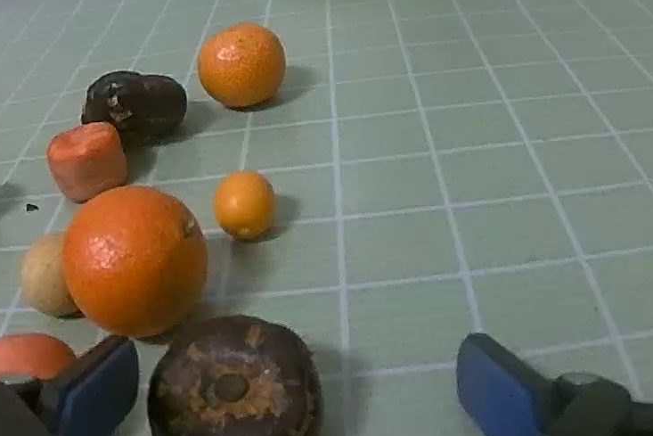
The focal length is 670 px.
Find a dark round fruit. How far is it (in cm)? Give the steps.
Pixel: (233, 419)
Edge pixels: (149, 423), (318, 386)
Size in pixels = √((318 - 149)² + (423 - 386)²) = 173 px
Physical size ≈ 3.7 cm
Depth = focal length × physical size / size in pixels = 670 × 3.7 / 173 = 14.3 cm
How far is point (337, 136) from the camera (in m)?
0.26
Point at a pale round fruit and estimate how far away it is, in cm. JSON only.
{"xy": [48, 274], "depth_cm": 18.4}
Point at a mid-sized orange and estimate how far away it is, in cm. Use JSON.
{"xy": [242, 65], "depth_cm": 27.1}
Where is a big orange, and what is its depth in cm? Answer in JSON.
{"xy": [134, 260], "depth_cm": 16.3}
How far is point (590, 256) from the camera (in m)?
0.18
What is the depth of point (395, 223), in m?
0.21
